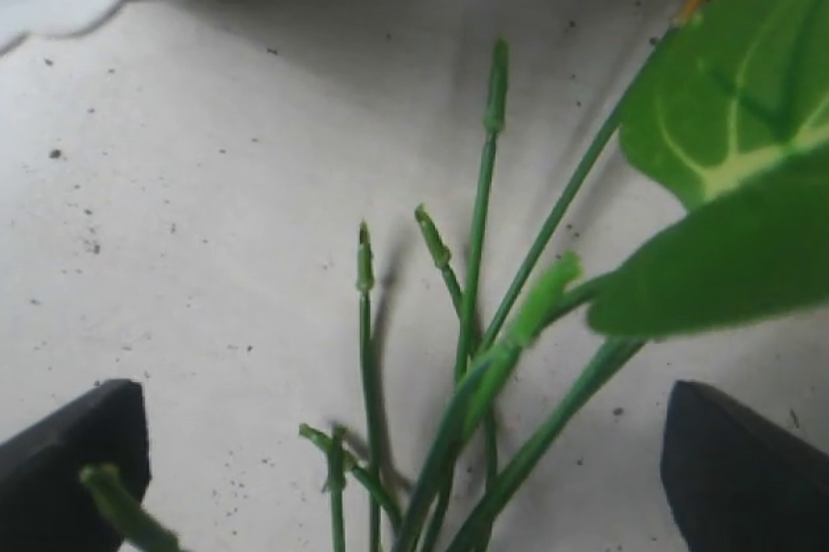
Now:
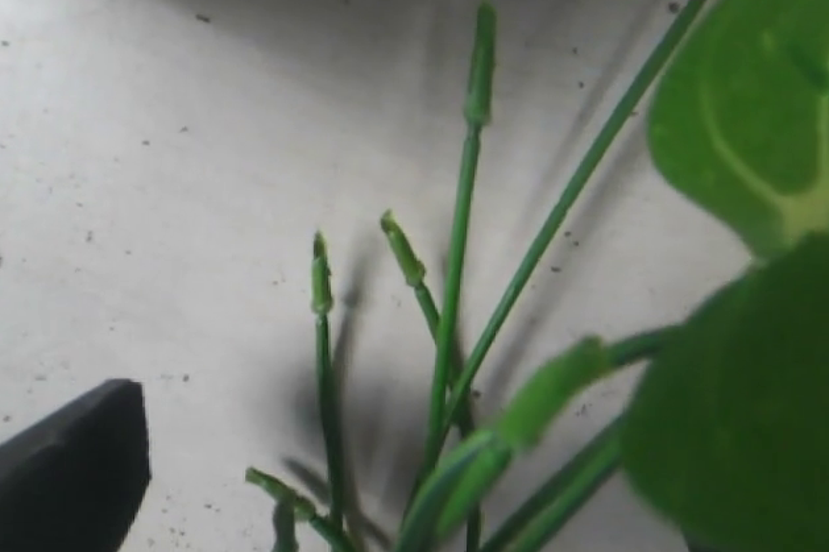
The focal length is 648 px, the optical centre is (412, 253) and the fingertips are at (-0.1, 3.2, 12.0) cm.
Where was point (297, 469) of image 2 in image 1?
[341, 429]
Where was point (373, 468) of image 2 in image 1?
[405, 427]
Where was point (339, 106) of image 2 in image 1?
[380, 119]
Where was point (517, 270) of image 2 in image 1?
[527, 255]
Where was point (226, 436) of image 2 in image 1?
[281, 398]
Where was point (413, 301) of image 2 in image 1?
[440, 281]
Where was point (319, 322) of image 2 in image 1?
[362, 298]
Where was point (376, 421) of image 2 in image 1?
[409, 386]
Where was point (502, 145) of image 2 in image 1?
[515, 153]
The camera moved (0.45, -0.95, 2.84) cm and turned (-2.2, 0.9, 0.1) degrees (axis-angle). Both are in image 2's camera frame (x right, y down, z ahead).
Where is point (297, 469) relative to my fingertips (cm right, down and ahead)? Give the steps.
Match in image 1: (341, 429)
Lens distortion: small
Corrected for the turn = (341, 429) rotated by (2.2, -0.9, -0.1) degrees = (332, 403)
Parallax in y = 403 - 469 = -66 px
Pixels from centre = 403 - 253 = 150 px
Depth = (focal length · move down - pixels from centre · move ahead) / parallax = (648 · (-0.95) - 150 · 2.84) / (-66) = (-615.6 - 426) / (-66) = -1041.6 / (-66) = 15.8 cm
Right of the camera = (x - centre x) · depth / focal length = (297 - 412) · 15.8 / 648 = -2.8 cm
Down from the camera = (y - centre y) · depth / focal length = (469 - 253) · 15.8 / 648 = 5.3 cm
From the fingertips = (right, down, depth) - fingertips = (-2.8, 5.3, 15.8) - (-0.1, 3.2, 12.0) = (-2.7, 2.1, 3.8) cm
Would closing now pinch that exact spot? no
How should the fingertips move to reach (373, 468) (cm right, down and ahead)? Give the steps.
Match in image 1: (405, 427)
Lens distortion: small
Corrected for the turn = (405, 427) rotated by (2.2, -0.9, -0.1) degrees = (395, 401)
Parallax in y = 401 - 468 = -67 px
Pixels from centre = 401 - 253 = 148 px
Depth = (focal length · move down - pixels from centre · move ahead) / parallax = (648 · (-0.95) - 148 · 2.84) / (-67) = (-615.6 - 420.32) / (-67) = -1035.92 / (-67) = 15.5 cm
Right of the camera = (x - centre x) · depth / focal length = (373 - 412) · 15.5 / 648 = -0.9 cm
Down from the camera = (y - centre y) · depth / focal length = (468 - 253) · 15.5 / 648 = 5.1 cm
From the fingertips = (right, down, depth) - fingertips = (-0.9, 5.1, 15.5) - (-0.1, 3.2, 12.0) = (-0.8, 1.9, 3.5) cm
Would closing now pinch that exact spot? no
